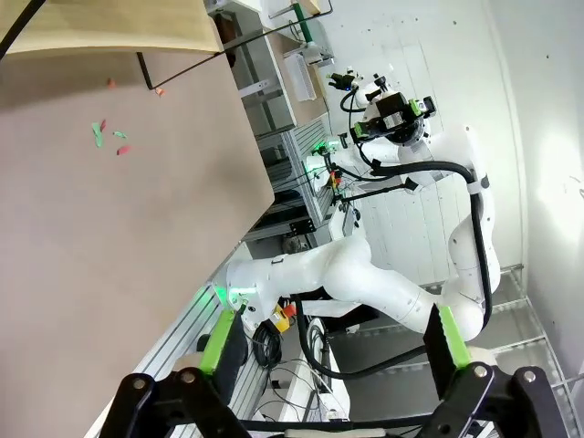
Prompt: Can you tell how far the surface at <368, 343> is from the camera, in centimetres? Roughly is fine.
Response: approximately 323 centimetres

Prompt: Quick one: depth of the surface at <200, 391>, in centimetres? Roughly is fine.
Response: approximately 9 centimetres

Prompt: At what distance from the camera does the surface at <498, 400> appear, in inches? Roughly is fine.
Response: approximately 3 inches

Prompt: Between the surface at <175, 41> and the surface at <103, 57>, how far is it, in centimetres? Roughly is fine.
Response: approximately 18 centimetres

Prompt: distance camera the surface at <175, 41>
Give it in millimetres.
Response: approximately 378 millimetres

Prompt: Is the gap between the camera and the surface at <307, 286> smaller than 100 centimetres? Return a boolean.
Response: true

